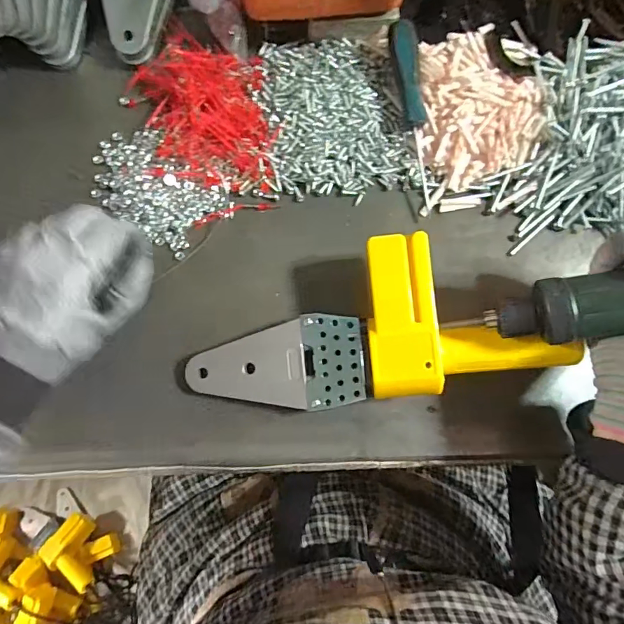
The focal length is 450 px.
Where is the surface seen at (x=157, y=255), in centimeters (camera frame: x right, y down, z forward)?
(-12.5, -4.6, 36.4)

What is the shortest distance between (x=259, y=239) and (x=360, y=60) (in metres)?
0.178

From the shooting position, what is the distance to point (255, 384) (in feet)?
1.106

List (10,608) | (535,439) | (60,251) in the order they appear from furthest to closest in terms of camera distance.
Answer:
(10,608)
(535,439)
(60,251)

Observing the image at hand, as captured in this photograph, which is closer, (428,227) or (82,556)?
(428,227)

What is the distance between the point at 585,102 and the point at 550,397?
239 mm

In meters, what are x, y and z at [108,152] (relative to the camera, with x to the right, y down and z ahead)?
(-0.171, -0.134, 0.376)

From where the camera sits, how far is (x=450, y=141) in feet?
1.214

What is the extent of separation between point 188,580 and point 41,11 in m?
0.499

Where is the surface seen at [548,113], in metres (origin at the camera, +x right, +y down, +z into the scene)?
(0.195, -0.164, 0.371)

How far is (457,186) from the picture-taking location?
37.1cm

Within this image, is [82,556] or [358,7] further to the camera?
[82,556]

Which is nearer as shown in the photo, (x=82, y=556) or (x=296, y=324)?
(x=296, y=324)

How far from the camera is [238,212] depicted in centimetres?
37.2

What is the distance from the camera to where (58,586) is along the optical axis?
0.982 meters

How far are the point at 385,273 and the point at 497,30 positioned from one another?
0.855 feet

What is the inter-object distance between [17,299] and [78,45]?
0.865ft

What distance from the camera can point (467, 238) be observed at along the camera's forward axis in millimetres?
376

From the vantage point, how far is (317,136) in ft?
1.219

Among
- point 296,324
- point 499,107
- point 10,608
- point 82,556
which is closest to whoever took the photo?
point 296,324

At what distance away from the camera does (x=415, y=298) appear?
30.5cm

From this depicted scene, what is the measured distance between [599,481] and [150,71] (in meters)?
0.451

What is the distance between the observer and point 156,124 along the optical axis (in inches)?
14.96
